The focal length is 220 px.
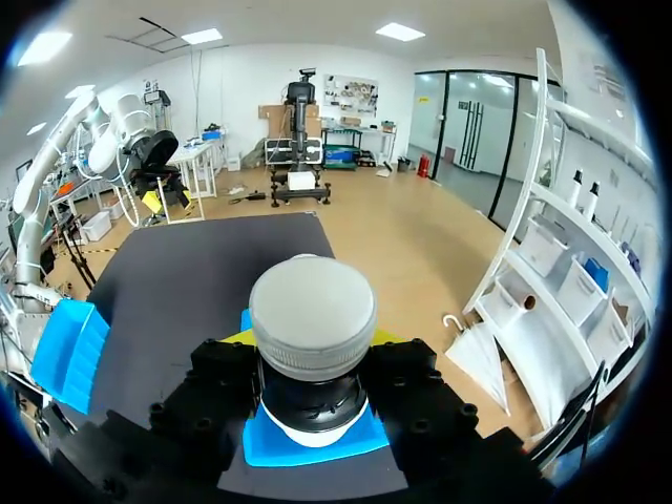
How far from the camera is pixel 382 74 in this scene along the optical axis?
334.0 centimetres

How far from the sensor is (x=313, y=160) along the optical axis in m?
3.385

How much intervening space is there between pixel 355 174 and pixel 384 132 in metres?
1.325

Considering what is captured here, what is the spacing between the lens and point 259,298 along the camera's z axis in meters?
0.072

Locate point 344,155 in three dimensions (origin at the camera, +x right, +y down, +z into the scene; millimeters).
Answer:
(383, -1639, 3813)

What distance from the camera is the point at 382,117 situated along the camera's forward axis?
152.80 inches

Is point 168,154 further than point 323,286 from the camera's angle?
Yes

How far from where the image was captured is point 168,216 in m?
2.003

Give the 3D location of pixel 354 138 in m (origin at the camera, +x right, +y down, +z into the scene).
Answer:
(0.577, -2.041, 3.837)

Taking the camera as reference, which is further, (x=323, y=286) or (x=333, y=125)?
(x=333, y=125)

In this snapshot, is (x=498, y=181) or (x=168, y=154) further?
(x=498, y=181)

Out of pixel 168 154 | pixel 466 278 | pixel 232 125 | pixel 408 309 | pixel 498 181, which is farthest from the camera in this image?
pixel 232 125

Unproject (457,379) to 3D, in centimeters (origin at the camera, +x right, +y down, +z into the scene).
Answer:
(76.1, 76.5, 92.7)

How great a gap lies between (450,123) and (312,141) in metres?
2.494

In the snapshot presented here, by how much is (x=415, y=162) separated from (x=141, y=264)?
4707 millimetres

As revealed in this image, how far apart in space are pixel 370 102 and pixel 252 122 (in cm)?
230.2

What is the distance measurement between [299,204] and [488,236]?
2378 mm

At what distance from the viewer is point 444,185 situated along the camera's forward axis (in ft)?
11.546

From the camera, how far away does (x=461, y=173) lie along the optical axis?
3.086 m

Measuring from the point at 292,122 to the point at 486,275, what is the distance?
7.674 feet

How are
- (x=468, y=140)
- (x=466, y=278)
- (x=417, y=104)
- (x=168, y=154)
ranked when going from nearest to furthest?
(x=168, y=154)
(x=466, y=278)
(x=468, y=140)
(x=417, y=104)

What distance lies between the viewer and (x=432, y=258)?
6.014 feet

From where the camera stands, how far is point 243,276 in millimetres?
467
